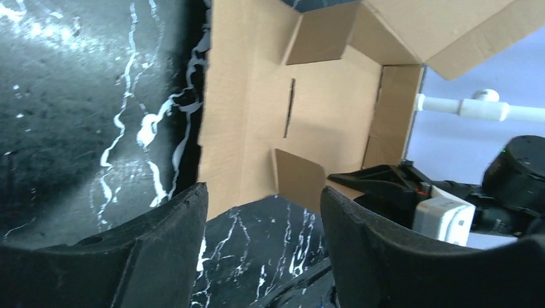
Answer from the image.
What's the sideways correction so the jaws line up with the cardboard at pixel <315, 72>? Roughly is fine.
Right 0.05 metres.
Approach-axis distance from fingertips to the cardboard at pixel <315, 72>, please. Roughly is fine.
0.18 metres.
